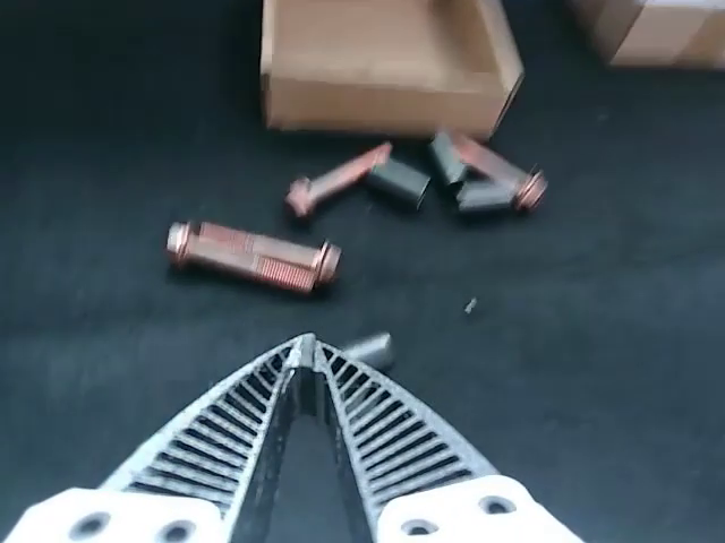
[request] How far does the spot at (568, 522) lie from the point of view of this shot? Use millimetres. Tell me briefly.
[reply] From the viewpoint of this photo, the spot at (568, 522) is 217 millimeters away.
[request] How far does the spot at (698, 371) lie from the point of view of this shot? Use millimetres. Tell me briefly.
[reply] From the viewpoint of this photo, the spot at (698, 371) is 269 millimeters away.
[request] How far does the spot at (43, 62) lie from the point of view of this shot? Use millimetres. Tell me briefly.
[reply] From the viewpoint of this photo, the spot at (43, 62) is 314 millimeters away.
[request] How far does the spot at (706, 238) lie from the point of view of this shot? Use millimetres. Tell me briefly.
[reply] From the viewpoint of this photo, the spot at (706, 238) is 322 millimeters away.
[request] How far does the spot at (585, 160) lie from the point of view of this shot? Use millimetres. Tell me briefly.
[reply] From the viewpoint of this photo, the spot at (585, 160) is 344 millimeters away.
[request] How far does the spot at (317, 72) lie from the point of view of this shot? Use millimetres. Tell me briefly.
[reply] From the viewpoint of this photo, the spot at (317, 72) is 299 millimeters away.
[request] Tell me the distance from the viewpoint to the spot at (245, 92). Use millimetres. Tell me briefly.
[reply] Seen from the camera, the spot at (245, 92) lies at a depth of 334 millimeters.
